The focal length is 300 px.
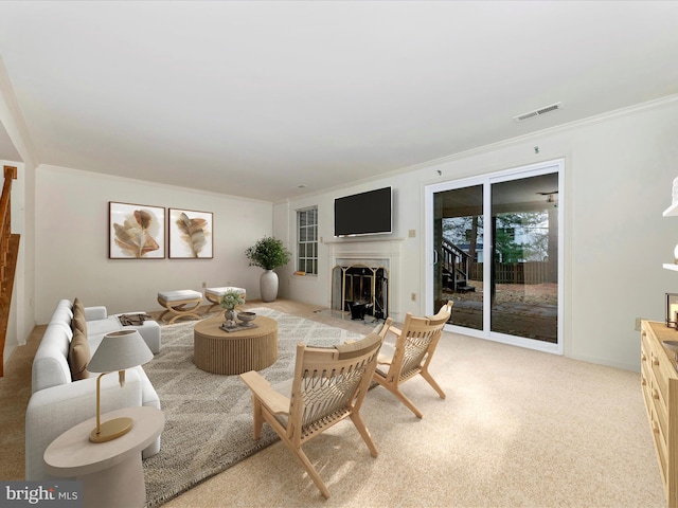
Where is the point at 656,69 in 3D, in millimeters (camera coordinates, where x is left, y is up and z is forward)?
(-2469, 1439, 2297)

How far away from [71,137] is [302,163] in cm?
289

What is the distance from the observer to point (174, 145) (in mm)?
3873

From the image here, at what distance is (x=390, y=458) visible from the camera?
1686mm

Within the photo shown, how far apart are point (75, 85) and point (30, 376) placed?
2682mm

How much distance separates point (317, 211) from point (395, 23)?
504cm

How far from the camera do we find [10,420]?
2029mm

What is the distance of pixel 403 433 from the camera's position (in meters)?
1.93

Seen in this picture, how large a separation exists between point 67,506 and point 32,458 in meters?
0.33

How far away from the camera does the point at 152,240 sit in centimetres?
584

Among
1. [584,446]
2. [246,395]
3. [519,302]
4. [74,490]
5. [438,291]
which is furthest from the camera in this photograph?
[438,291]

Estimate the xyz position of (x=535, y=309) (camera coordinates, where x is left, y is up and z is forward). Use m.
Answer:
(-2.49, -0.71, 3.75)

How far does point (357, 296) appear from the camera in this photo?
5.76 m

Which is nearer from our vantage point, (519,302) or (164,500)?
(164,500)

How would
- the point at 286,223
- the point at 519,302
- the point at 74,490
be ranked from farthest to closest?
the point at 286,223, the point at 519,302, the point at 74,490

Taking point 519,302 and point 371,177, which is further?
point 371,177

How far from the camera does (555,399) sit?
2373 mm

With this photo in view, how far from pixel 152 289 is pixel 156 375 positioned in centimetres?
374

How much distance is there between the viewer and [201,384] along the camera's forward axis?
258 centimetres

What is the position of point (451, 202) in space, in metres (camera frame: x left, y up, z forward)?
(-1.72, 0.78, 4.50)

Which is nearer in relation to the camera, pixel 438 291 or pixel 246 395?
pixel 246 395

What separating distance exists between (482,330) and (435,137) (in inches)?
105

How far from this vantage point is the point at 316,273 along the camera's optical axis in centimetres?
687
